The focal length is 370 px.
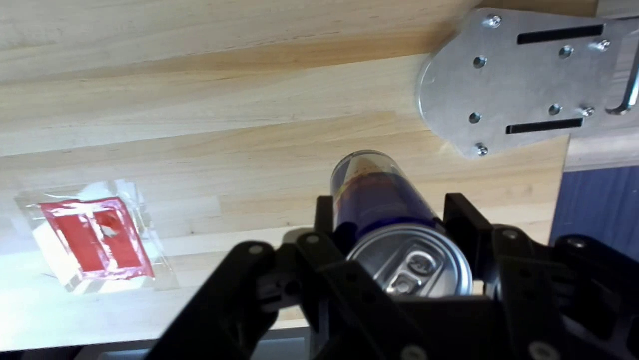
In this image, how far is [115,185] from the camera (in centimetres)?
53.8

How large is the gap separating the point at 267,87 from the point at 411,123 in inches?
7.78

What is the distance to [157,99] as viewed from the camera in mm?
480

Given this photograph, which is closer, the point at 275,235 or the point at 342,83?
the point at 342,83

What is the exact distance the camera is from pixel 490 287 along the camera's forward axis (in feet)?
0.370

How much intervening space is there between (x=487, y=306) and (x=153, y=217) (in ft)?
1.827

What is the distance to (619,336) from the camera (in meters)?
0.103

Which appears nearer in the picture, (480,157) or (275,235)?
(480,157)

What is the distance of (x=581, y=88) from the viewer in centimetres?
46.3

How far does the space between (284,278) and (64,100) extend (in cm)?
50.6

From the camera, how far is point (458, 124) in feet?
1.569

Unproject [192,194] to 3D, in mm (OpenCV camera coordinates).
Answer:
(-192, 20, 544)

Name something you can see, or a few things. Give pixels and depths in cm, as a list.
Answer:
- silver plate (524, 85): 45.9 cm

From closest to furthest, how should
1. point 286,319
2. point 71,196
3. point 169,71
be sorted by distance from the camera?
point 169,71 → point 71,196 → point 286,319

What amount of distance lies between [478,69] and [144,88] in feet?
1.382

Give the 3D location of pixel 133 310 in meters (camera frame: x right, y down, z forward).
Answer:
(-0.338, 0.232, 0.657)

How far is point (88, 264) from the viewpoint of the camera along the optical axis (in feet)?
1.986

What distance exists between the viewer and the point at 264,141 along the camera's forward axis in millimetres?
506
